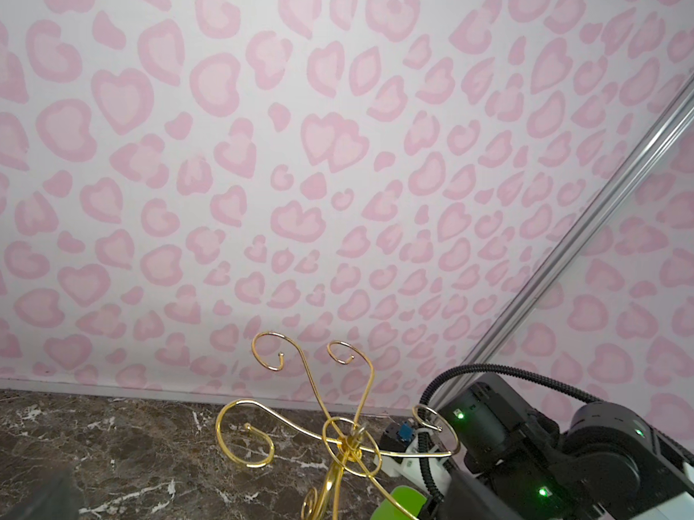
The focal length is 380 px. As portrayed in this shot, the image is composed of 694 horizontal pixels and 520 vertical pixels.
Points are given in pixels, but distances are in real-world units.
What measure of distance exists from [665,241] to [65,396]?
1.092 m

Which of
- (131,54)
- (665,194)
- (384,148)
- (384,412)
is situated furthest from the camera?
(384,412)

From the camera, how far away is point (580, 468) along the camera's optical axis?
368 millimetres

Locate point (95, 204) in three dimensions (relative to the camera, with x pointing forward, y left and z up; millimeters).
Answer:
(470, 348, 73)

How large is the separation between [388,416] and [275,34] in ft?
2.680

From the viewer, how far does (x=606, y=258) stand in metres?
0.916

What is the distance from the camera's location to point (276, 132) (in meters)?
0.551

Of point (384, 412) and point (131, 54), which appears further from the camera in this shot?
point (384, 412)

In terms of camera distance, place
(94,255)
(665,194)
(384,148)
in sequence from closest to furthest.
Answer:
(94,255) < (384,148) < (665,194)

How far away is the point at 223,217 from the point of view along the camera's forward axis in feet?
1.878

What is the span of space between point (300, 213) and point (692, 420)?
724 mm

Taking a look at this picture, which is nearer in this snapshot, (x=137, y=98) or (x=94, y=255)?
(x=137, y=98)

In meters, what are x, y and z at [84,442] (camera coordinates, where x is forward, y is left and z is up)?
(0.502, 0.399, -0.262)

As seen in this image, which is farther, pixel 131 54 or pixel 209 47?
pixel 209 47

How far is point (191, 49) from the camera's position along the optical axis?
450 millimetres

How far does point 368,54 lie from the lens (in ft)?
1.856

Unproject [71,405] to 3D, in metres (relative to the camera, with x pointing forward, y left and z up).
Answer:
(0.533, 0.447, -0.223)

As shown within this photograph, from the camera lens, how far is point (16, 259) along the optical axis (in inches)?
17.65

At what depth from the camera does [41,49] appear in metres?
0.370

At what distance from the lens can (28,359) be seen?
1.710 feet

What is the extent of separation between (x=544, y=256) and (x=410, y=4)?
60.4cm

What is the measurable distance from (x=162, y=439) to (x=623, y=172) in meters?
0.981

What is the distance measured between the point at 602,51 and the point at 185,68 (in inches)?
26.29
